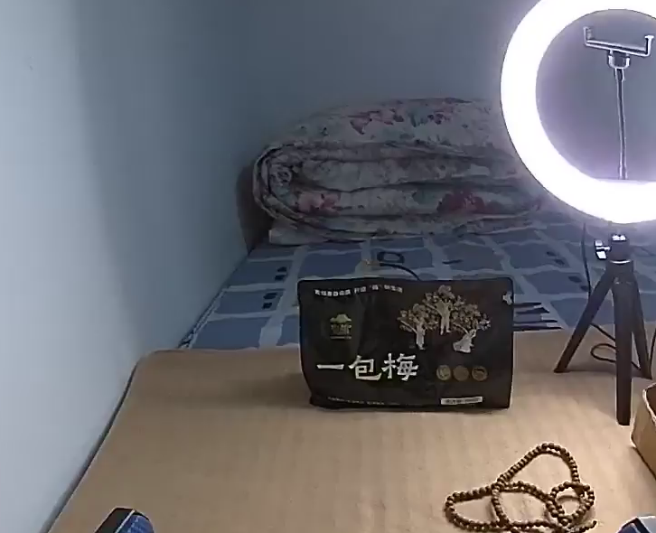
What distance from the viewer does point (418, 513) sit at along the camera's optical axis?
44.3cm

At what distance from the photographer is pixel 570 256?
1140mm

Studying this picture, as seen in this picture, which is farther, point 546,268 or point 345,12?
point 345,12

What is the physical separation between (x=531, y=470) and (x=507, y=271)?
64.0cm

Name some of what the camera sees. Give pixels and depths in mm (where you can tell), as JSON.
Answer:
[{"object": "brown bead necklace", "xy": [520, 502]}, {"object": "folded quilt", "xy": [386, 170], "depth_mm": 1307}, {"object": "tripod", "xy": [623, 294], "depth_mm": 548}, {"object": "black snack bag", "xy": [406, 343], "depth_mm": 600}]

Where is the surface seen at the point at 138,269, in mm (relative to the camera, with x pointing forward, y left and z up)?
(772, 273, 2)

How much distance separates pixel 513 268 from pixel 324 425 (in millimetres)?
640

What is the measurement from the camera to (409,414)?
0.595 meters

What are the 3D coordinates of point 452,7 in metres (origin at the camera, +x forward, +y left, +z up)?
(1.576, -0.362, 0.821)

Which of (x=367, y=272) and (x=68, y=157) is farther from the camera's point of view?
(x=367, y=272)

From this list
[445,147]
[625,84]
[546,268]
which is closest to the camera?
[625,84]

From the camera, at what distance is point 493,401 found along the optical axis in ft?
1.913

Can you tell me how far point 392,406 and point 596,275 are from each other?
2.029ft

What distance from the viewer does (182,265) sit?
945 mm

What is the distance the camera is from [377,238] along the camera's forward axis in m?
1.349

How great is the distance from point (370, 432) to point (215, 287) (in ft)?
2.042

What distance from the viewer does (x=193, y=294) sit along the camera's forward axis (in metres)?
0.989

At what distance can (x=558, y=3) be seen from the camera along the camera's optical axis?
472mm
